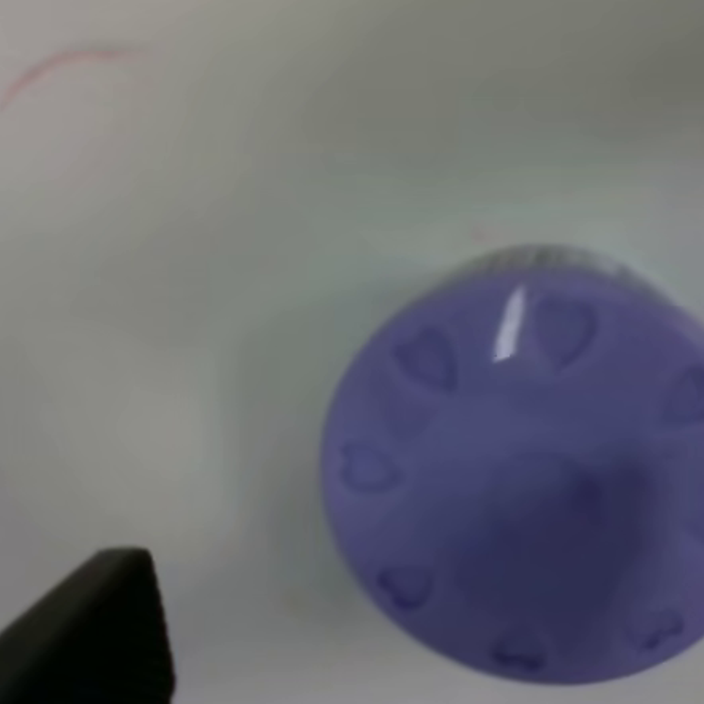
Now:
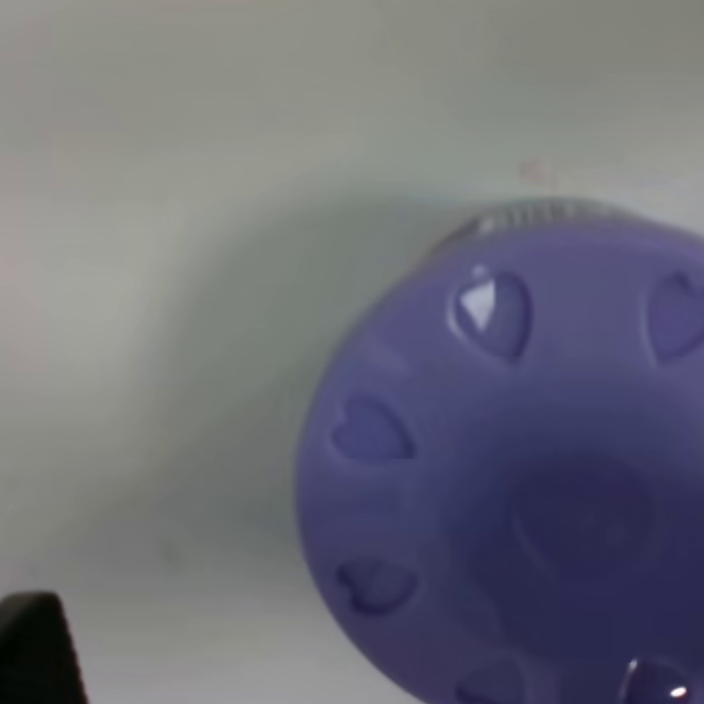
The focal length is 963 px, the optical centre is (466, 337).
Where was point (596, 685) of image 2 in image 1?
[595, 629]
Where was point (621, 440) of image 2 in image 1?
[551, 432]
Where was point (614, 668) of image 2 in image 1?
[604, 612]
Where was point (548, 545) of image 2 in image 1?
[522, 525]
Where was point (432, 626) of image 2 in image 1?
[456, 608]
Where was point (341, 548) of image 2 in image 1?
[372, 561]
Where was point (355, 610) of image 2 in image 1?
[396, 607]
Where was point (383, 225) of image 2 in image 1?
[382, 303]
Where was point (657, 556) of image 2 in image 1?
[607, 516]
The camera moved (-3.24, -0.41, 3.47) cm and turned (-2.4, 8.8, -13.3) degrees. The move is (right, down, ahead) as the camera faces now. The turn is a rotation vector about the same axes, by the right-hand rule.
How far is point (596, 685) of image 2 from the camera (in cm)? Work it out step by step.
Same point in image 1: (595, 629)
Lens distortion: small
Without the rotation = (595, 629) rotated by (2.4, -8.8, 13.3) degrees = (382, 589)
Parallax in x = 382 - 596 = -214 px
Pixels from centre = 382 - 466 = -84 px
Depth = (focal length · move right - pixels from centre · move ahead) / parallax = (963 · (-3.24) - (-84) · 3.47) / (-214) = (-3120.12 - (-291.48)) / (-214) = -2828.64 / (-214) = 13.2 cm
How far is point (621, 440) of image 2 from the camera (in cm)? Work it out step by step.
Same point in image 1: (551, 432)
Lens distortion: small
Without the rotation = (551, 432) rotated by (2.4, -8.8, 13.3) degrees = (385, 392)
Parallax in x = 385 - 621 = -236 px
Pixels from centre = 385 - 466 = -81 px
Depth = (focal length · move right - pixels from centre · move ahead) / parallax = (963 · (-3.24) - (-81) · 3.47) / (-236) = (-3120.12 - (-281.07)) / (-236) = -2839.05 / (-236) = 12.0 cm
